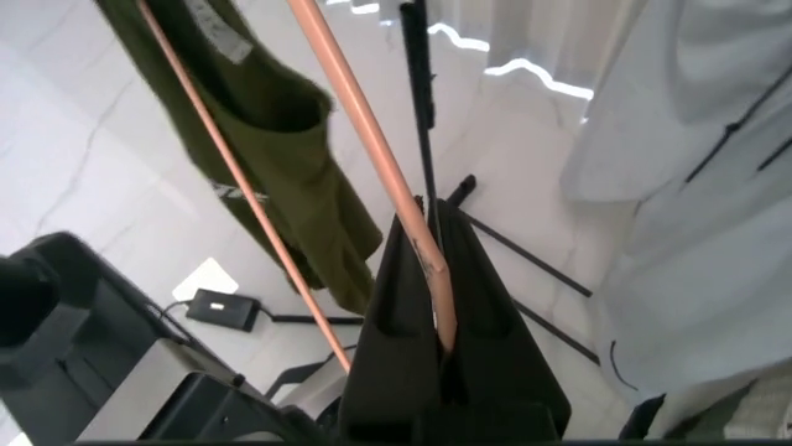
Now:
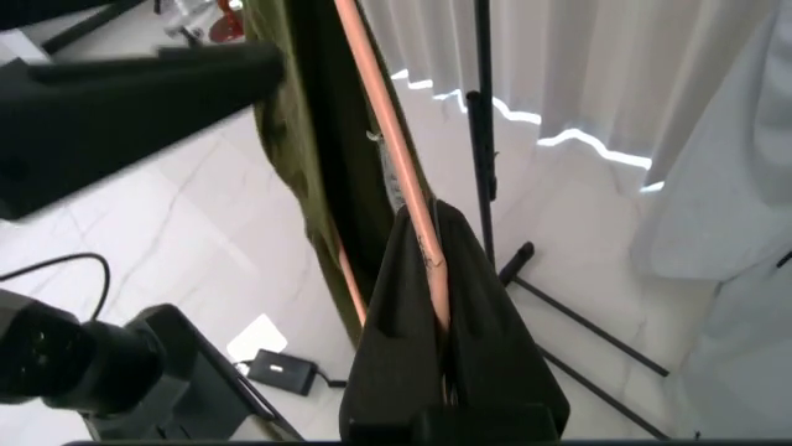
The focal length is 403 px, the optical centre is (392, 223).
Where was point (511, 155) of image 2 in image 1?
[457, 86]
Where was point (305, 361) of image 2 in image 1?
[246, 298]
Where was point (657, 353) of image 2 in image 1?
[583, 275]
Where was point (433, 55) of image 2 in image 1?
out of view
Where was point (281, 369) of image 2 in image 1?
[222, 307]
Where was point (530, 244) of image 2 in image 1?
[472, 177]
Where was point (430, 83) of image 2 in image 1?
[376, 7]
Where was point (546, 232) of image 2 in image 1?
[488, 165]
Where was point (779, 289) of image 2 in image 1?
[686, 203]
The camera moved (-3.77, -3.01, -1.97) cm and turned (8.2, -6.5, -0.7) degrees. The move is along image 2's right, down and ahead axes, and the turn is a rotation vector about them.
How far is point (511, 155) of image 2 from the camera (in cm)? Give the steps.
In image 1: (457, 86)
Lens distortion: small
Without the rotation = (457, 86) rotated by (-8.2, 6.5, 0.7) degrees = (503, 146)
Shift in y = 146 - 155 = -9 px, too small to triangulate
Depth by eye ≈ 152.6 cm
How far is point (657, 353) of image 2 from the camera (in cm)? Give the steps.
In image 1: (583, 275)
Lens distortion: small
Without the rotation = (583, 275) rotated by (-8.2, 6.5, 0.7) degrees = (649, 344)
Shift in y = 344 - 353 = -9 px, too small to triangulate
Depth by eye ≈ 104.2 cm
